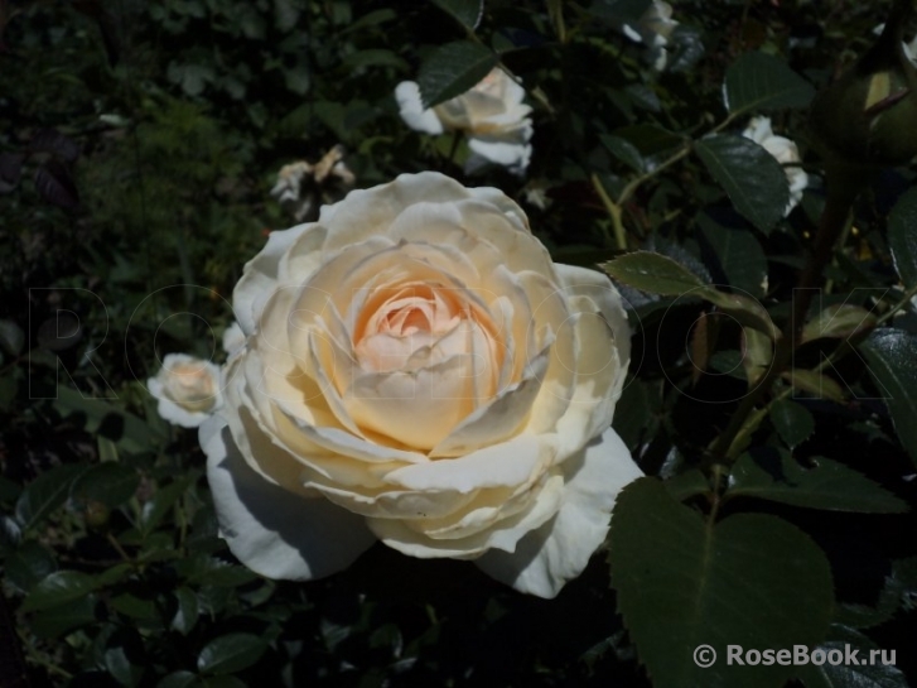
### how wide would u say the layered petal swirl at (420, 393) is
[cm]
roughly 8.8 cm

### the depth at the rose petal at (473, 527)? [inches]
roughly 11.3 in

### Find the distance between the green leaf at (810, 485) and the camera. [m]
roughly 0.323 m

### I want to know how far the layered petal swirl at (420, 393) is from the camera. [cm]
roughly 29.2 cm

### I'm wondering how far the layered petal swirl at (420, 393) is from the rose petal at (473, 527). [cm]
roughly 3.0 cm

